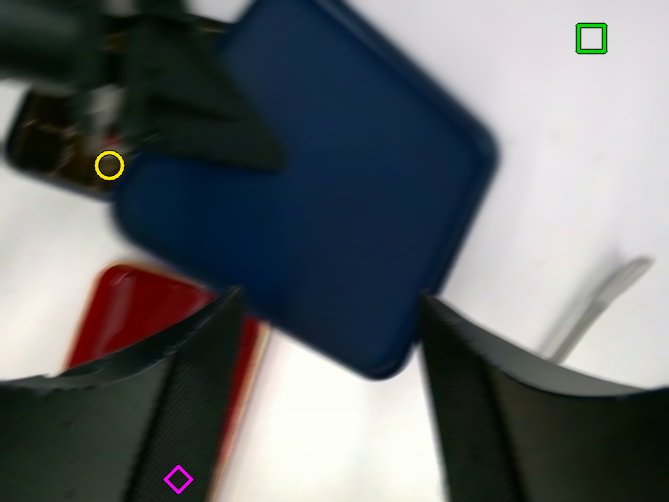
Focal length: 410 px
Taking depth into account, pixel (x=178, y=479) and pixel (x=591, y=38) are 49.0 cm apart.
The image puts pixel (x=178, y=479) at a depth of 8.8 cm.
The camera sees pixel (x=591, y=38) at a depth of 39.5 cm.
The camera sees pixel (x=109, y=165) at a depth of 37.5 cm.
